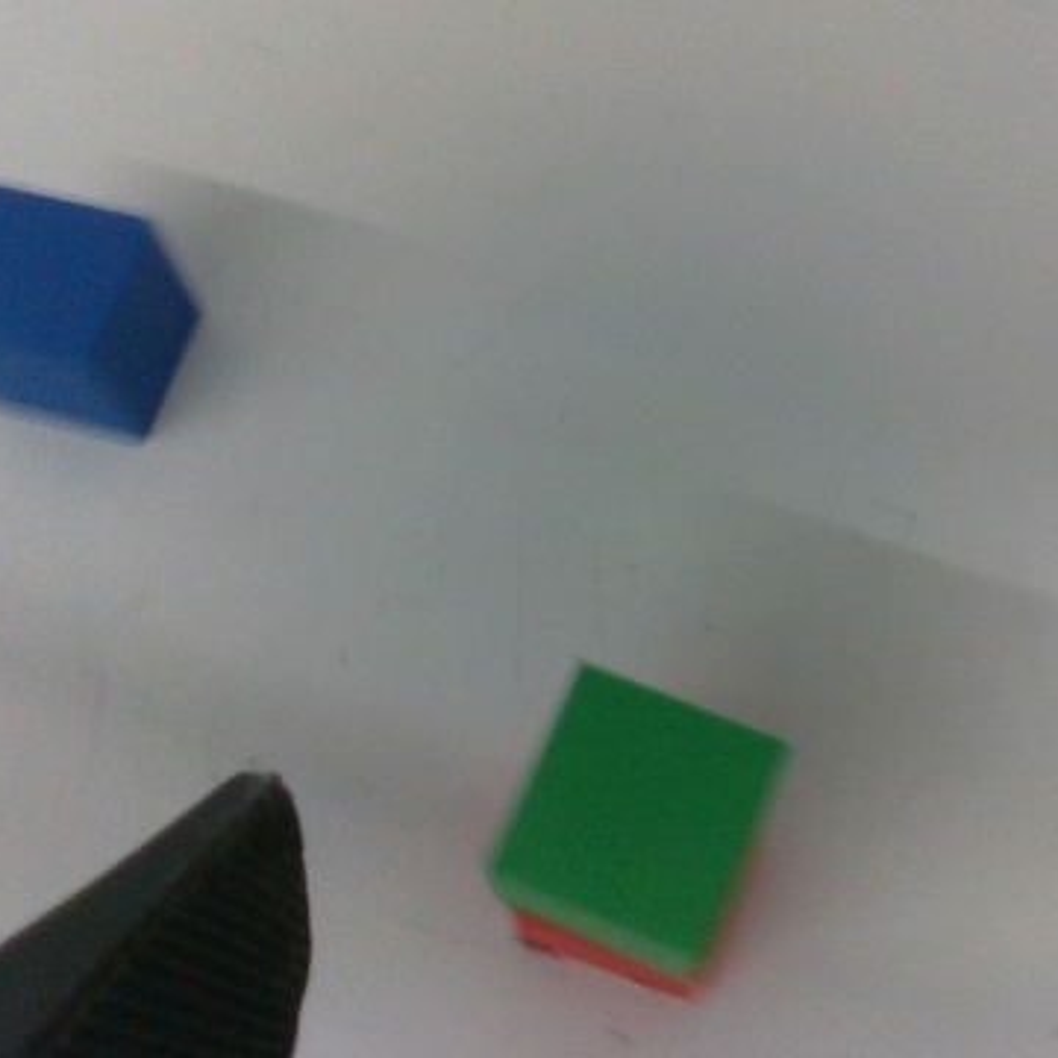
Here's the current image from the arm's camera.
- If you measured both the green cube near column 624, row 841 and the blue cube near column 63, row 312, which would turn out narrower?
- the green cube
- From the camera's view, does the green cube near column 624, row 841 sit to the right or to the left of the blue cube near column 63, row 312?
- right
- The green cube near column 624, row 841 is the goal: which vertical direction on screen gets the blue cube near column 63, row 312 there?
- down
